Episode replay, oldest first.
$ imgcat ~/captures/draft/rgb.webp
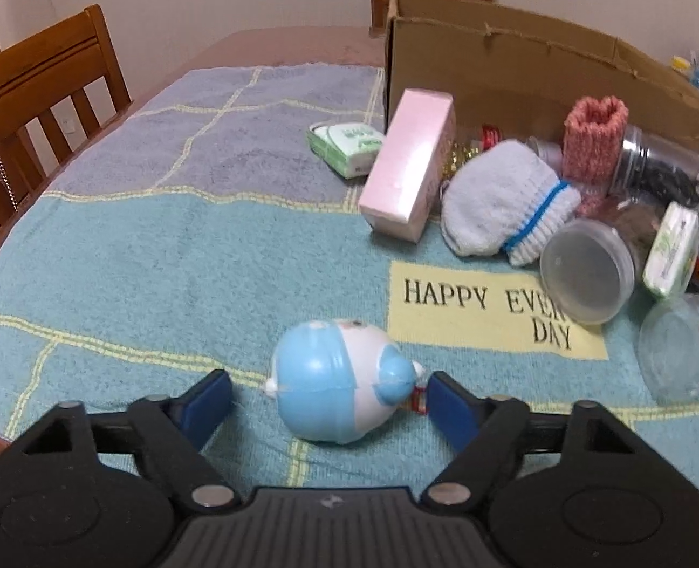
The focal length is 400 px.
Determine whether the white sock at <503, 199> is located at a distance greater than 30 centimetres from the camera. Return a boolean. false
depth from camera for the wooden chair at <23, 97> Approximately 45.8 centimetres.
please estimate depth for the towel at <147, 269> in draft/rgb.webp I'd say 20.9 centimetres.
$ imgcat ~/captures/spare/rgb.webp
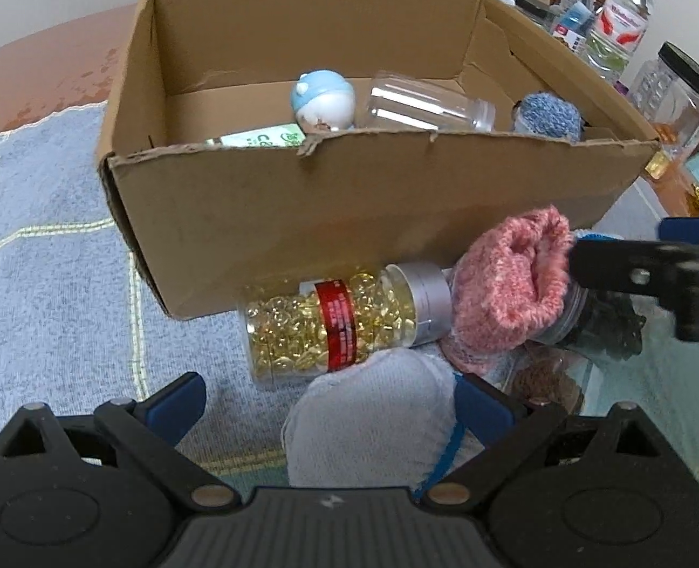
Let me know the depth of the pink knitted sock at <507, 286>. 14.1 centimetres.
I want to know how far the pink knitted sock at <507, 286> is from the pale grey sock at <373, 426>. Somewhere around 7.0 centimetres.
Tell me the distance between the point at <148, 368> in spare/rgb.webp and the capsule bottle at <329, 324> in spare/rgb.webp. Just about 9.3 centimetres.
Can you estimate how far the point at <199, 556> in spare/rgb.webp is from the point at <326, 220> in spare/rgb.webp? Around 12.3 centimetres, point to point.
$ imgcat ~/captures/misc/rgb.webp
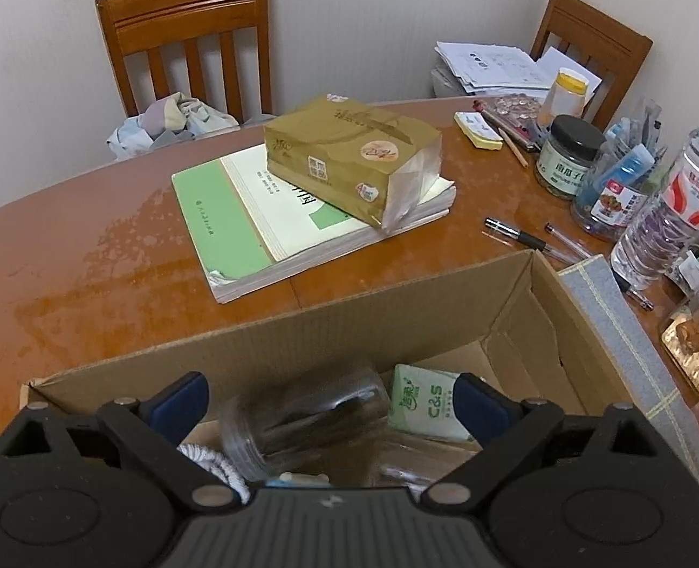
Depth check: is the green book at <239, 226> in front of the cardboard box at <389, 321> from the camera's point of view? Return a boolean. false
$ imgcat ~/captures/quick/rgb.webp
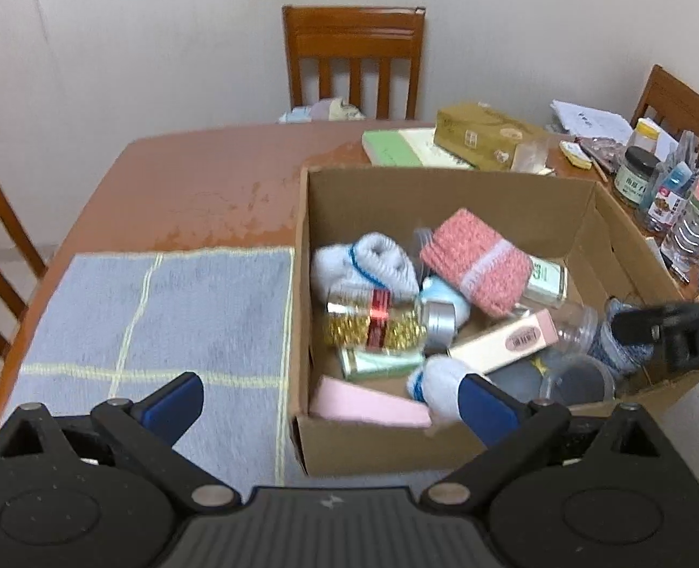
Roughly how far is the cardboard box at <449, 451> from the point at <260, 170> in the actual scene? Estimated: 43.4 centimetres.
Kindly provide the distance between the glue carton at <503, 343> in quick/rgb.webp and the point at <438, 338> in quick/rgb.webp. Best guess: 4.6 centimetres.
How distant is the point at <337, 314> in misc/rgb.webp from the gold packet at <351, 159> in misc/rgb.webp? Estimated: 14.9 centimetres.
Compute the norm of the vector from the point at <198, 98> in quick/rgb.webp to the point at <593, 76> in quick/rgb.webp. ~131.2 centimetres
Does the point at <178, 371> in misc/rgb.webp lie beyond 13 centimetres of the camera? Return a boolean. true
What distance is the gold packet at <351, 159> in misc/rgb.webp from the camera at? Looks like 29.4 centimetres.
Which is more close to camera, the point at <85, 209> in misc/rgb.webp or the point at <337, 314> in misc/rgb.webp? I'd say the point at <337, 314> in misc/rgb.webp.
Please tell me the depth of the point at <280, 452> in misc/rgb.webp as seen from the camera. The depth is 20.5 centimetres.
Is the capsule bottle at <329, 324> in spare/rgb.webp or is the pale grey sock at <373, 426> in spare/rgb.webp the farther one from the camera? That would be the capsule bottle.
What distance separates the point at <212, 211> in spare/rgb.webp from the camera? Maybe 12.9 centimetres.
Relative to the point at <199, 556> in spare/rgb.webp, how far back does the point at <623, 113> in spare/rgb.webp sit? Around 16.1 centimetres deeper.
